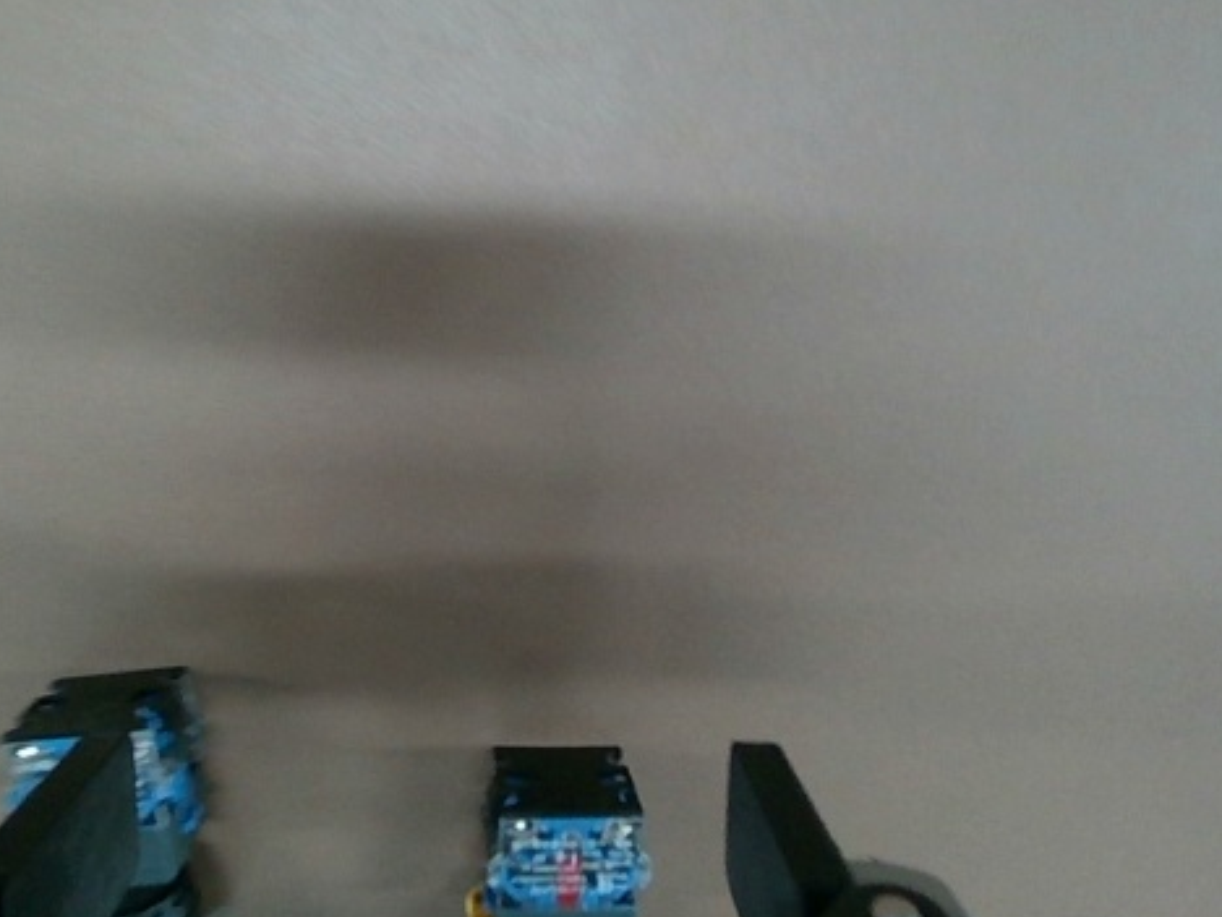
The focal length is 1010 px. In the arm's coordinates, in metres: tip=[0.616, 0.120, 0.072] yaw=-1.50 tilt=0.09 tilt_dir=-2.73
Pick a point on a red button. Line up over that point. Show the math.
Red button: pixel (562, 879)
Spot straight below the gripper: (449, 587)
Error right in the image ≈ 0.025 m
Error up in the image ≈ -0.060 m
Image right, in the arm's axes = (cos(yaw), sin(yaw)) = (cos(-1.50), sin(-1.50)) = (0.071, -0.997)
Image up, in the arm's axes = (-sin(yaw), cos(yaw)) = (0.997, 0.071)
Move = error right × image right + error up × image up = 0.025 × (0.071, -0.997) + (-0.060) × (0.997, 0.071) = (-0.058, -0.029) m
Target = tip + move = (0.616, 0.120) + (-0.058, -0.029) = (0.558, 0.091) m
Length of the move = √((-0.058)² + (-0.029)²) = 0.065 m
Lined up before moving (within 0.02 m)? 0.065 ≥ 0.02, so no
